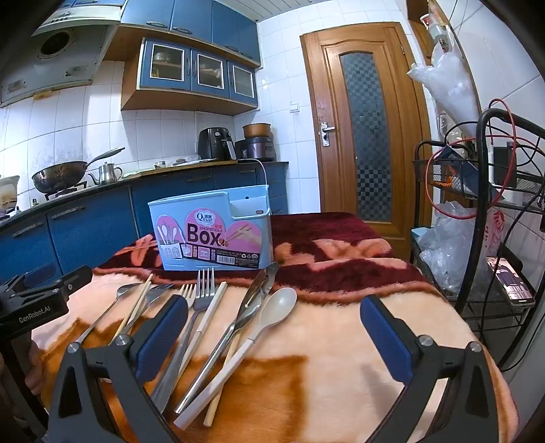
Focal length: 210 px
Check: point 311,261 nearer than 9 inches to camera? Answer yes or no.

No.

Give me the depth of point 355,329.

6.2 inches.

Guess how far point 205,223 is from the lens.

10.9 inches.

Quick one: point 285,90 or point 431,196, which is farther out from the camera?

Point 285,90.

